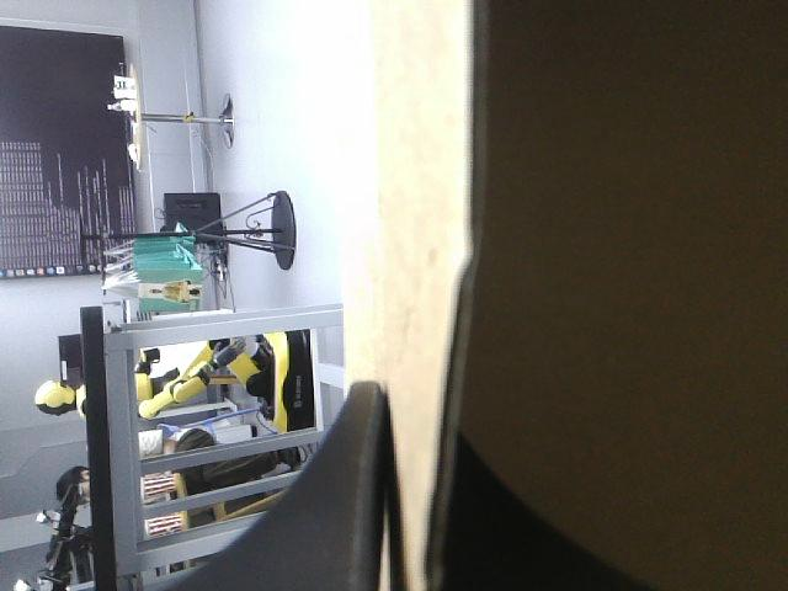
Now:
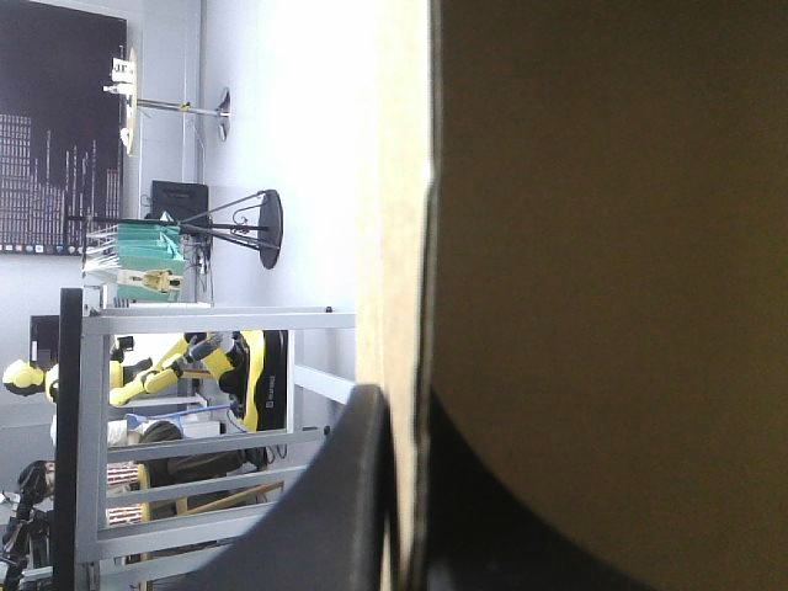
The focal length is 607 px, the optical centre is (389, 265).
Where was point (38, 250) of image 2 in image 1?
[59, 272]
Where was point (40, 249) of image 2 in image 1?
[60, 270]
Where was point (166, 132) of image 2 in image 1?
[173, 144]
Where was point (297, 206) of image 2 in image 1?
[309, 205]
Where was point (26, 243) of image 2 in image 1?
[47, 265]
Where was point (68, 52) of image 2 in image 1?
[69, 73]
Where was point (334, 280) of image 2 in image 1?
[350, 276]
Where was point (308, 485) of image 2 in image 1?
on the gripper
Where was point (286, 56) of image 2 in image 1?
[283, 56]
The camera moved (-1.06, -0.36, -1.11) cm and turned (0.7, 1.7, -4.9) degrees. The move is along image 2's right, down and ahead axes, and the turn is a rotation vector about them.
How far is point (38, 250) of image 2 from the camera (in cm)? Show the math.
Same point in image 1: (59, 272)
Lens distortion: small
Without the rotation = (59, 272) rotated by (-0.7, -1.7, 4.9) degrees = (36, 250)
Disparity in x = 36 - 38 = -2 px, too small to triangulate
Estimated depth ≈ 415.1 cm
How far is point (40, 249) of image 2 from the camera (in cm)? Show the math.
Same point in image 1: (60, 270)
Lens distortion: small
Without the rotation = (60, 270) rotated by (-0.7, -1.7, 4.9) degrees = (37, 248)
Disparity in x = 37 - 40 = -3 px, too small to triangulate
Estimated depth ≈ 415.7 cm
